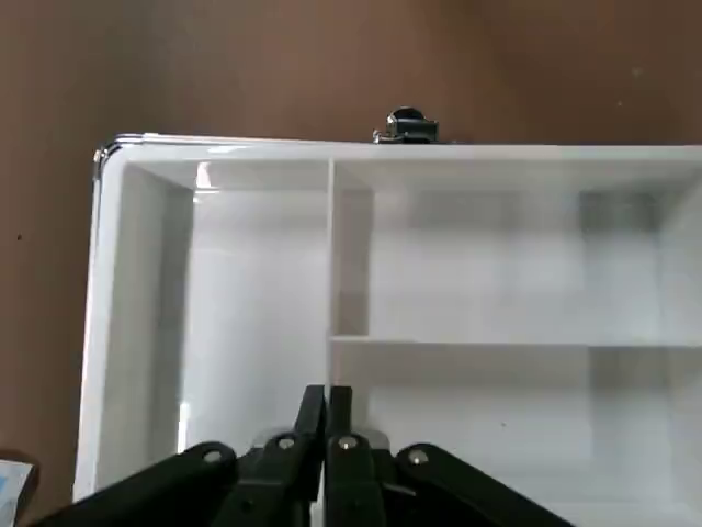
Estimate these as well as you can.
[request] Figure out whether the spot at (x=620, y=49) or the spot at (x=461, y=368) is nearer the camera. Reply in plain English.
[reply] Looks like the spot at (x=461, y=368).
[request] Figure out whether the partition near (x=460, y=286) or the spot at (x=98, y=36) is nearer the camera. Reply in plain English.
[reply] Looks like the partition near (x=460, y=286).
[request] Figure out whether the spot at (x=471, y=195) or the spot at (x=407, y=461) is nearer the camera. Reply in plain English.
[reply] Looks like the spot at (x=407, y=461).
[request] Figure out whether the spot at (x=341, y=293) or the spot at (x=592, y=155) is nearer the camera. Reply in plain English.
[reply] Looks like the spot at (x=592, y=155).
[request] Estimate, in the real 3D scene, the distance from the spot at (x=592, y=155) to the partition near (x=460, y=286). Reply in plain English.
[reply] 7.3 cm or so.
